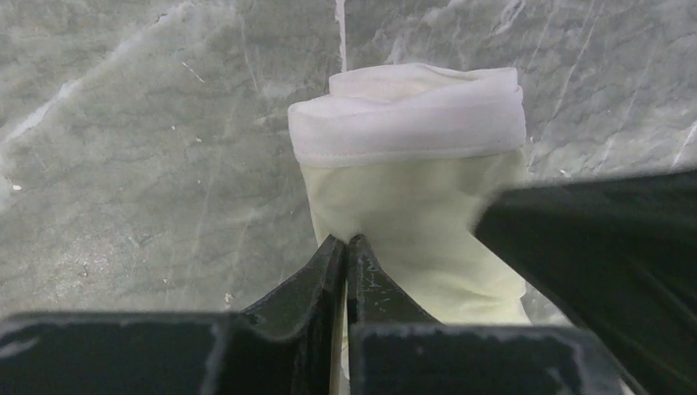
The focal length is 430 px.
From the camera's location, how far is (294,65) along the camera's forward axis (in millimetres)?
140

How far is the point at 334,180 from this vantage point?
129 mm

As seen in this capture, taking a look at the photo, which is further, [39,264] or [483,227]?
[39,264]

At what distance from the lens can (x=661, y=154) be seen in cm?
18.4

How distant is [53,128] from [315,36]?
0.09 metres

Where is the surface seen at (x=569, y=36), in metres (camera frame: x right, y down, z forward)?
(0.085, -0.062, 0.157)

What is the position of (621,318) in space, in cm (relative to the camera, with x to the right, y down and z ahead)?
(6.1, 2.7, 9.1)

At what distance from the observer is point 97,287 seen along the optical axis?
151 millimetres

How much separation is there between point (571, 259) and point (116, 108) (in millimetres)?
135

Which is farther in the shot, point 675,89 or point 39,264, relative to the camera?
point 675,89

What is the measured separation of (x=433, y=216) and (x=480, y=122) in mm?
35

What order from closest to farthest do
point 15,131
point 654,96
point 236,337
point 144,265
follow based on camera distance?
point 236,337 < point 15,131 < point 144,265 < point 654,96

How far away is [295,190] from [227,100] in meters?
0.04

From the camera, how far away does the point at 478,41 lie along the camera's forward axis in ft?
0.49

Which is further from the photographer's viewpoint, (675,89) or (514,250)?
(675,89)

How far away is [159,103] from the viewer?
0.445ft

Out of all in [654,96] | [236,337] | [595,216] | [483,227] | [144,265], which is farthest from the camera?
[654,96]

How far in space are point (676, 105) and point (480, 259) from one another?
119 mm

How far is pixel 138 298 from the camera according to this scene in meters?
0.15

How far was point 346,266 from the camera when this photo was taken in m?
0.12

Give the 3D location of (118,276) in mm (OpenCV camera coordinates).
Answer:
(-80, 28, 151)

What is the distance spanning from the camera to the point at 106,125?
0.14m
